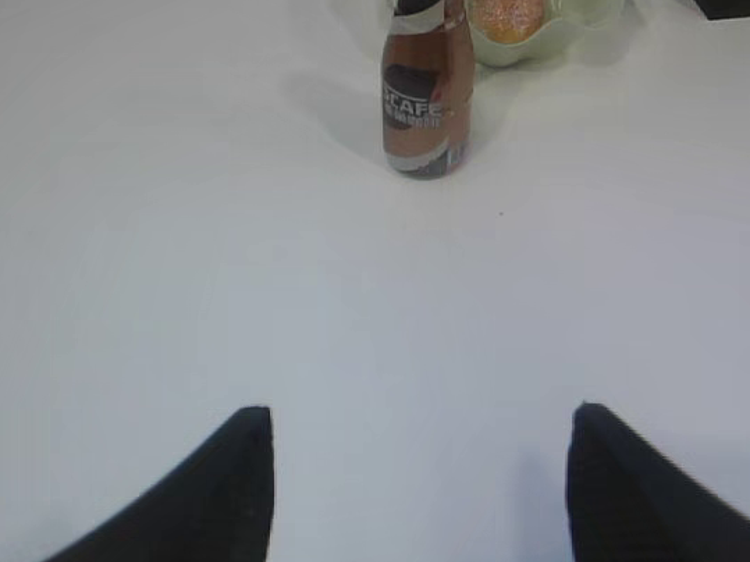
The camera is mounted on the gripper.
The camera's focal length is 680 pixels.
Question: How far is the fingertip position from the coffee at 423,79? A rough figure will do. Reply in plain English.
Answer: The coffee at 423,79 is located 31cm from the end effector's fingertips.

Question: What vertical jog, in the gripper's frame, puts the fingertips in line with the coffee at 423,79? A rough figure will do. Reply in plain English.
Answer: The up/down move of the end effector in its own frame that lines it up with the coffee at 423,79 is 4cm up.

